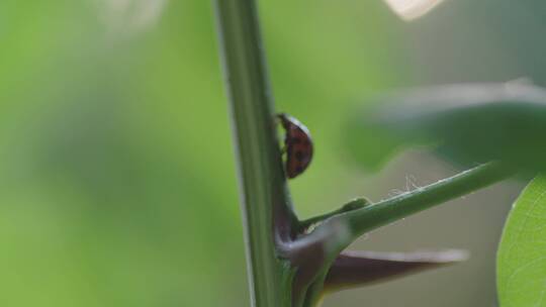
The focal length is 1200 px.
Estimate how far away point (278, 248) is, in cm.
10.9
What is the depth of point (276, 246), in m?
0.11
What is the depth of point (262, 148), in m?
0.11
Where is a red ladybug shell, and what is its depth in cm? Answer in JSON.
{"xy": [296, 145], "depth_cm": 12.9}
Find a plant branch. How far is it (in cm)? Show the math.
Location: (404, 206)
Endpoints: (297, 244), (510, 168)
Size in the image = √((510 − 297)² + (244 − 168)²) = 226 px
Physical size ≈ 2.0 cm
Distance from the camera = focal length × physical size ÷ size in the image = 1200 × 2.0 ÷ 226 = 10.6 cm
